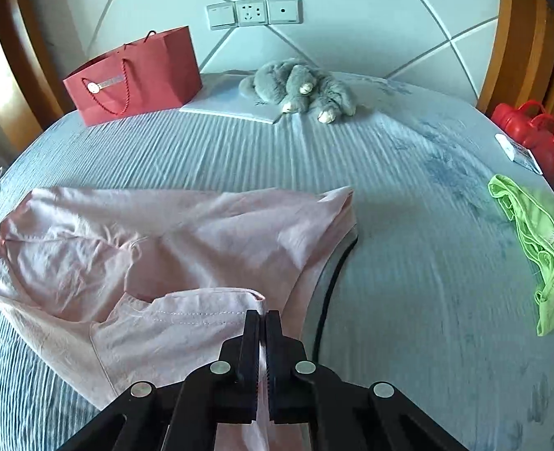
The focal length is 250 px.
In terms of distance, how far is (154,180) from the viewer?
272 mm

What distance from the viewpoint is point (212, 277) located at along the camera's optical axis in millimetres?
174

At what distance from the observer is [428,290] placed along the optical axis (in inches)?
7.04

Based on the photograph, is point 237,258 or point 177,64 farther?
point 177,64

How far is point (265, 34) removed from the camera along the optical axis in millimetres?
544

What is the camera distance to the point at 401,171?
0.861 feet

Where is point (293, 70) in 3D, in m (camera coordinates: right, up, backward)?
(0.026, 0.218, -0.309)

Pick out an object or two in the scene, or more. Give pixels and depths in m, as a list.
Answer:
- pink garment (164, 239): 0.196 m

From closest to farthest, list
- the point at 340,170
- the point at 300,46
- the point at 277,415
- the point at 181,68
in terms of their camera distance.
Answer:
the point at 277,415, the point at 340,170, the point at 181,68, the point at 300,46

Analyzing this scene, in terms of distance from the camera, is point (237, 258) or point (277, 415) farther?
point (237, 258)

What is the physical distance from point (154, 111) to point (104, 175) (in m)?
0.166

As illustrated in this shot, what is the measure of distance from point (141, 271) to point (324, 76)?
32.6cm

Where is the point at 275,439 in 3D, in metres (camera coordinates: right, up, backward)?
(0.002, -0.135, -0.119)

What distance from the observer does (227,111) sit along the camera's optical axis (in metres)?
0.351

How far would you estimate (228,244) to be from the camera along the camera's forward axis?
193 mm

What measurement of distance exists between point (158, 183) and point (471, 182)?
1.270 feet

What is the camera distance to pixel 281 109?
344 millimetres

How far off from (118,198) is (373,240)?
0.269 meters
